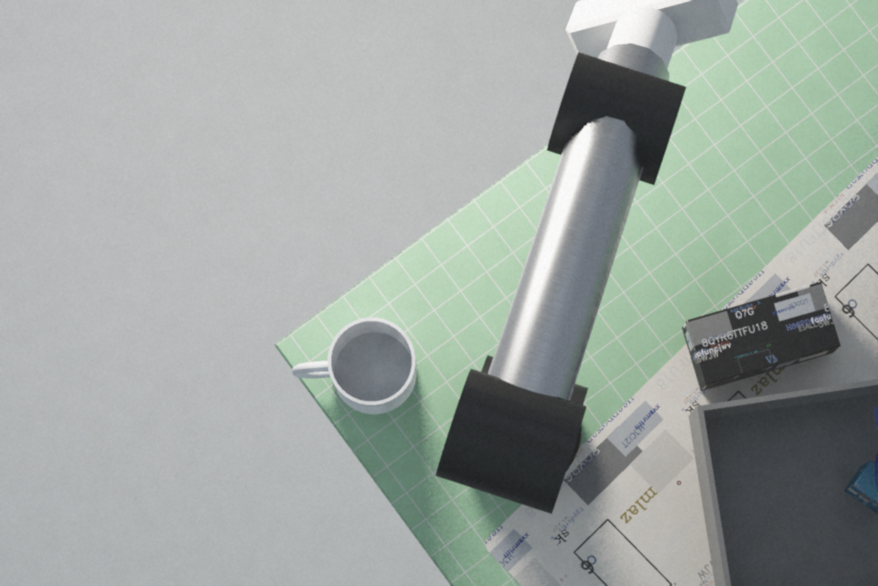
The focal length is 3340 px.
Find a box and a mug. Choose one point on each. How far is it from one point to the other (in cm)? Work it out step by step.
Box: pixel (761, 336), depth ≈ 322.3 cm
Mug: pixel (368, 365), depth ≈ 329.2 cm
Gap in the image plane ≈ 38.2 cm
Depth gap = 329.2 − 322.3 = 6.9 cm
Total distance = √(gap in the image plane² + depth gap²) = √(38.2² + 6.9²) = 38.8 cm
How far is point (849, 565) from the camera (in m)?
3.266
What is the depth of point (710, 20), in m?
3.015
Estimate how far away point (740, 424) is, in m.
3.283
